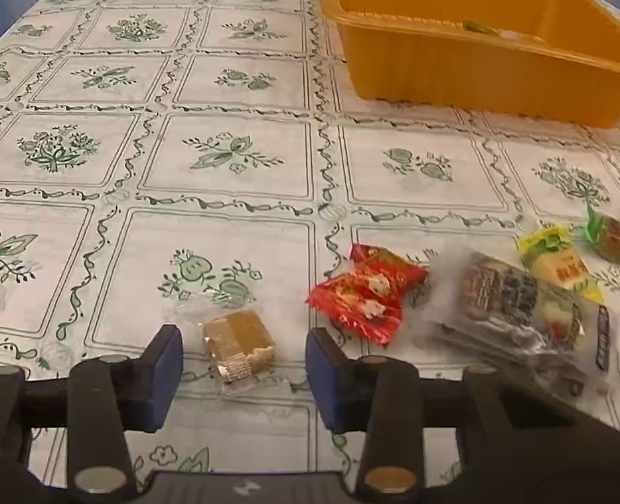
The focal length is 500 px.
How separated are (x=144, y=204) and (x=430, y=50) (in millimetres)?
184

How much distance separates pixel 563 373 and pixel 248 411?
11.5 centimetres

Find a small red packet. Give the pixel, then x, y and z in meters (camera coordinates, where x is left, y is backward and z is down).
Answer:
[366, 296], at (-0.020, -0.178, 0.016)

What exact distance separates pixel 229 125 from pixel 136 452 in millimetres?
189

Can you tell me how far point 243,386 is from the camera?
0.538 ft

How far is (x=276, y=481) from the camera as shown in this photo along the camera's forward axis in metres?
0.063

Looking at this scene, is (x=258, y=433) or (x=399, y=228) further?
(x=399, y=228)

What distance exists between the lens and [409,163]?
0.866 feet

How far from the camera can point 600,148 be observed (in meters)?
0.304

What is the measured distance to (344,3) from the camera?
410mm

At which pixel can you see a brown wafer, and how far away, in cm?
(239, 346), 16.3 cm

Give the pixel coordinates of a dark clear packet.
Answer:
[518,309]

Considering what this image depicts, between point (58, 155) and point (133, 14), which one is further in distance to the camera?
point (133, 14)

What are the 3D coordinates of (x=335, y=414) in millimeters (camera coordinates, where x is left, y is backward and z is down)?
(-6, -99, 34)

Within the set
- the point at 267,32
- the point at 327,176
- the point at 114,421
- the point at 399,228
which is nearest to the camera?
the point at 114,421

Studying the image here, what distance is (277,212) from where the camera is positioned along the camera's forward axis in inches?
8.92

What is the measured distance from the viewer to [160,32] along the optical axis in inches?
14.23

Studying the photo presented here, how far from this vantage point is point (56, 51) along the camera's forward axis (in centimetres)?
33.4

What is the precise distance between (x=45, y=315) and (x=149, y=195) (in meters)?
0.079

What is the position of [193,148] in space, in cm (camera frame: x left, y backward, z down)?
(6.2, -25.4, -5.5)
